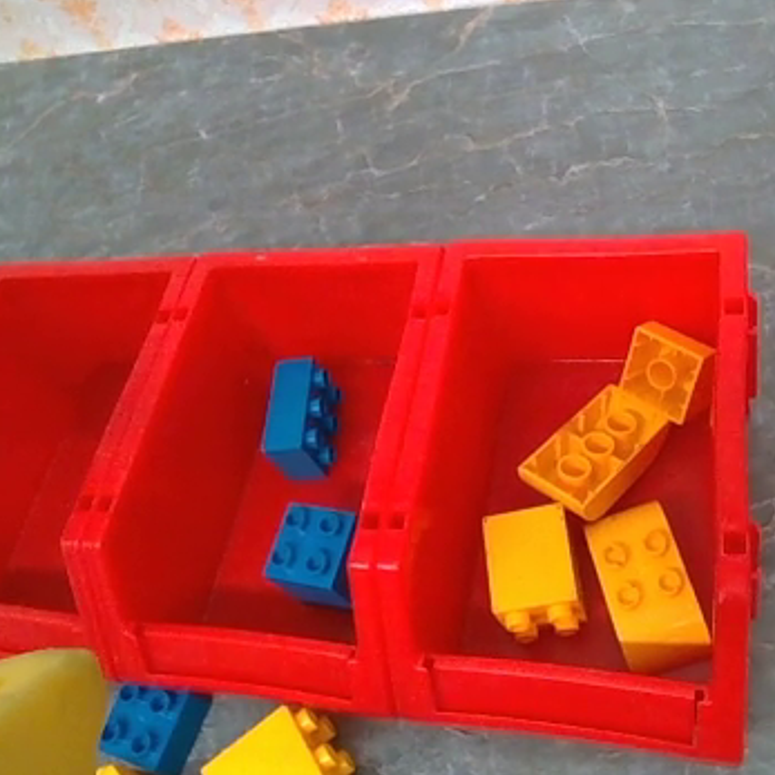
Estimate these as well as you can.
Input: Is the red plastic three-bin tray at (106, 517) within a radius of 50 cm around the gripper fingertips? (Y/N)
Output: Y
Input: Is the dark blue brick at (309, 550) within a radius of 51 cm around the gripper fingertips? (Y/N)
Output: Y
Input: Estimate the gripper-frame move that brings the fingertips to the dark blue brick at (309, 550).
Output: left 7.2 cm, down 14.4 cm and forward 21.0 cm
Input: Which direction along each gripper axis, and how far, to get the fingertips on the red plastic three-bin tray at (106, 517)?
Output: left 14.7 cm, down 12.5 cm and forward 20.5 cm
